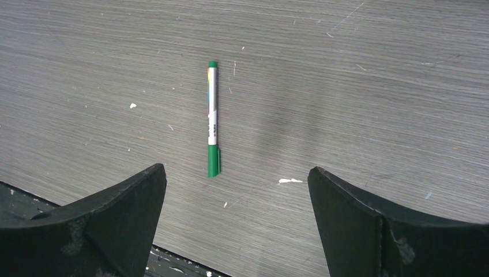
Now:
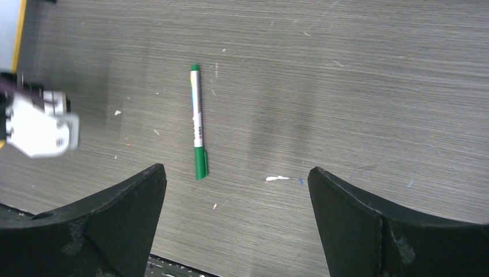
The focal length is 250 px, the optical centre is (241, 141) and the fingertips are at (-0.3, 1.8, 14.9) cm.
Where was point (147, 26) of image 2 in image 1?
[166, 20]
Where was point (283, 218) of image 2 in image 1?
[294, 221]
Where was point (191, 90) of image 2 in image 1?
[208, 87]
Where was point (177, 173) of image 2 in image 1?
[189, 169]
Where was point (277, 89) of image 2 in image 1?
[295, 91]
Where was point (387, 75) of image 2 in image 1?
[412, 82]
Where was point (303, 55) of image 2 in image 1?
[325, 56]
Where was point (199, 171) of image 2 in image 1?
[211, 168]
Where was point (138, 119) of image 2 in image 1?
[152, 113]
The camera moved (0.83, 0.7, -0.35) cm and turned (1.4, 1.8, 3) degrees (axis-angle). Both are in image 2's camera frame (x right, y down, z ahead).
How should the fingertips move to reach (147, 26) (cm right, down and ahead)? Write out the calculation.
In image 1: (166, 20)
Lens distortion: small
Without the rotation = (166, 20) rotated by (-1.4, -1.8, -3) degrees = (152, 31)
Shift in x = 152 - 147 = 5 px, too small to triangulate
Estimated depth ≈ 31.7 cm
Right of the camera = (x - centre x) * depth / focal length = (147 - 241) * 31.7 / 250 = -11.9 cm
Down from the camera = (y - centre y) * depth / focal length = (26 - 141) * 31.7 / 250 = -14.6 cm
Offset = (right, down, depth) - fingertips = (-11.9, -14.6, 31.7) - (-0.3, 1.8, 14.9) = (-11.6, -16.4, 16.8) cm
Between the fingers? no
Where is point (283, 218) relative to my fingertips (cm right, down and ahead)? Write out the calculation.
In image 1: (294, 221)
Lens distortion: small
Without the rotation = (294, 221) rotated by (-1.4, -1.8, -3) degrees = (291, 225)
Shift in x = 291 - 283 = 8 px, too small to triangulate
Estimated depth ≈ 30.4 cm
Right of the camera = (x - centre x) * depth / focal length = (283 - 241) * 30.4 / 250 = 5.1 cm
Down from the camera = (y - centre y) * depth / focal length = (218 - 141) * 30.4 / 250 = 9.4 cm
Offset = (right, down, depth) - fingertips = (5.1, 9.4, 30.4) - (-0.3, 1.8, 14.9) = (5.4, 7.6, 15.5) cm
Between the fingers? no
